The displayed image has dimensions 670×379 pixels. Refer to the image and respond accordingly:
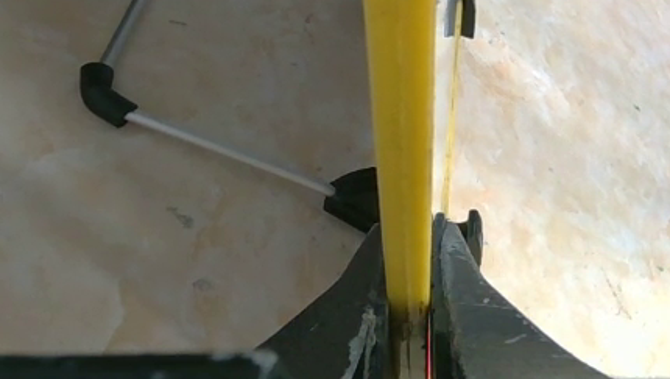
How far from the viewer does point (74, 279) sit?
0.713 ft

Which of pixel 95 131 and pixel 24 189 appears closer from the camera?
pixel 24 189

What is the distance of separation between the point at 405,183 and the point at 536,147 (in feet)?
1.086

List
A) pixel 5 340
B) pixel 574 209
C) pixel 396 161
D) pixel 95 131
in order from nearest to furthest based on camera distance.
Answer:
1. pixel 396 161
2. pixel 5 340
3. pixel 95 131
4. pixel 574 209

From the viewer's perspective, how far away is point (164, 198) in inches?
9.71

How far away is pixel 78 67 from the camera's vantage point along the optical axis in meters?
0.254

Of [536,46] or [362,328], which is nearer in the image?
[362,328]

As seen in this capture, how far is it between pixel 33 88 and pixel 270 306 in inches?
4.38

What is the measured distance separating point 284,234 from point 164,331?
6.1 centimetres

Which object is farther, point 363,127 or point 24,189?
point 363,127

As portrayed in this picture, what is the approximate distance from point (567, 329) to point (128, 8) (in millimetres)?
250

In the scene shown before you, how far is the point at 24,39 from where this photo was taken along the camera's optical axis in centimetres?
24.9

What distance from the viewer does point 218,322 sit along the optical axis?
0.235m

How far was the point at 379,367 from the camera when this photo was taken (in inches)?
3.86

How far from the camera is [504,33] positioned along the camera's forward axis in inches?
17.25

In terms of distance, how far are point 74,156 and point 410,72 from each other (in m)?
0.192

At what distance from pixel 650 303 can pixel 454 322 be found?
0.332m

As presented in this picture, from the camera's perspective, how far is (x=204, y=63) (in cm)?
28.7

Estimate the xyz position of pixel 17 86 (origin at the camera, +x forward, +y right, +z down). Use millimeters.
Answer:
(238, -106, -35)

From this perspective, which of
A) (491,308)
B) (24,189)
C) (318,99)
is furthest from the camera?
(318,99)

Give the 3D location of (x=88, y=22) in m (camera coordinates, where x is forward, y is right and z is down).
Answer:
(0.266, -0.094, -0.064)

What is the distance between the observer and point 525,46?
0.447m

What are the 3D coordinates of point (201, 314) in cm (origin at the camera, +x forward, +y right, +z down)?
(23.3, -4.3, 4.1)
